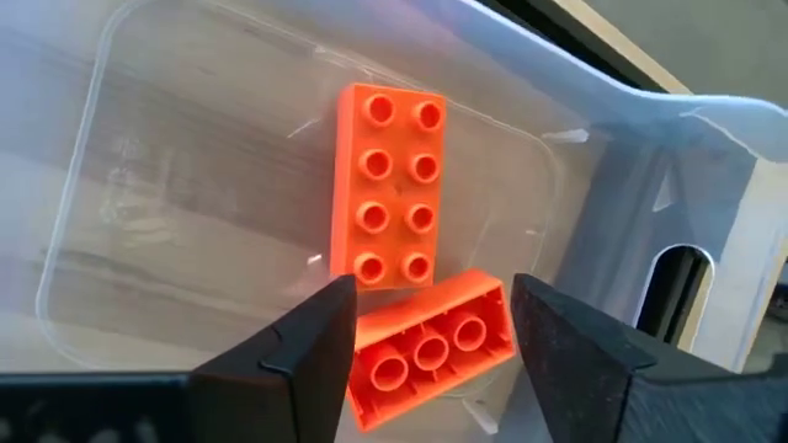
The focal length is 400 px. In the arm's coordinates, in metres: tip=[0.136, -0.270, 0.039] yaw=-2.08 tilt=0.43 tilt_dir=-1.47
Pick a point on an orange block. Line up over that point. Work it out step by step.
Orange block: pixel (434, 339)
Spot straight below the gripper: (409, 270)
Offset right in the picture ≈ 0.012 m
Offset up in the picture ≈ -0.027 m
Picture right, in the arm's axes = (cos(yaw), sin(yaw)) = (cos(-2.08), sin(-2.08)) = (-0.487, -0.873)
Picture up, in the arm's axes = (-sin(yaw), cos(yaw)) = (0.873, -0.487)
Move = offset right × picture right + offset up × picture up = 0.012 × (-0.487, -0.873) + (-0.027) × (0.873, -0.487) = (-0.029, 0.003) m
New position = tip + move = (0.136, -0.270) + (-0.029, 0.003) = (0.107, -0.267) m
Length of the move = √((-0.029)² + 0.003²) = 0.029 m
Lined up before moving (within 0.02 m)? 0.029 ≥ 0.02, so no
